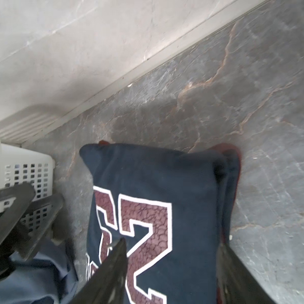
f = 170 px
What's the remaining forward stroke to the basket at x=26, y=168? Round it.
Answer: Close to 23 cm.
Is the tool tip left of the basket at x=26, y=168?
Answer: no
